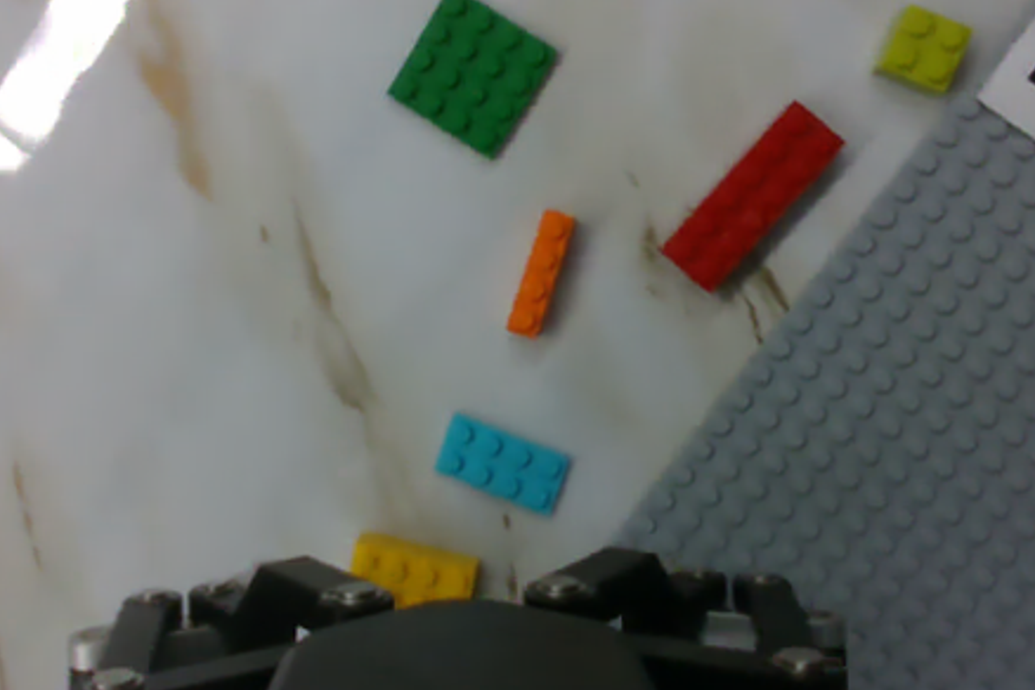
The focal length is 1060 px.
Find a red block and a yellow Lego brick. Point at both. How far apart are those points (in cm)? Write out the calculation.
Red block: pixel (792, 152), depth ≈ 25.5 cm
Yellow Lego brick: pixel (419, 573), depth ≈ 27.1 cm
Offset across the image ≈ 13.8 cm
Depth offset = 27.1 − 25.5 = 1.6 cm
Straight-line distance = √(offset across the image² + depth offset²) = √(13.8² + 1.6²) = 13.9 cm
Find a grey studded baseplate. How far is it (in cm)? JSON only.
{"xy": [951, 459], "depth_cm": 26.2}
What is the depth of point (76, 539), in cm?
29.3
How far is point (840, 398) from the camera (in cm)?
26.5
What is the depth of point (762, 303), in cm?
26.7
